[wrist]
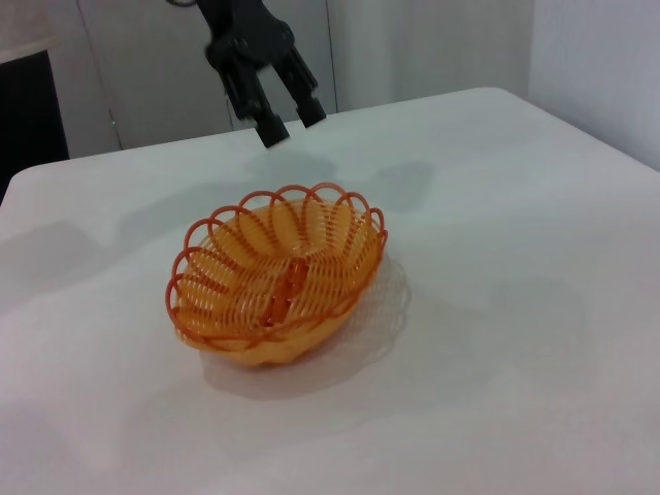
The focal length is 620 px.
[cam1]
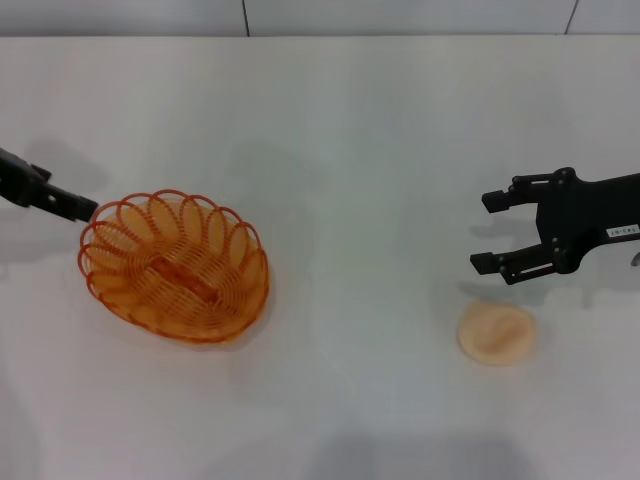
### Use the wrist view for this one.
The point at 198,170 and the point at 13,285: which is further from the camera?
the point at 198,170

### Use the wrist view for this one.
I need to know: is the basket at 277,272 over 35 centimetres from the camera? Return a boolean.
true

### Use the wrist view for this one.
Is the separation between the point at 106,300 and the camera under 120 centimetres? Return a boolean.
true

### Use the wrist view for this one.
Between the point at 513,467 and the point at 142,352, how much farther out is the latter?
approximately 9.6 centimetres

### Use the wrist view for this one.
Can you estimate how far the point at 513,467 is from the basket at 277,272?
approximately 22.8 centimetres

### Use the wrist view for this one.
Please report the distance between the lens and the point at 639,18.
approximately 62.9 centimetres

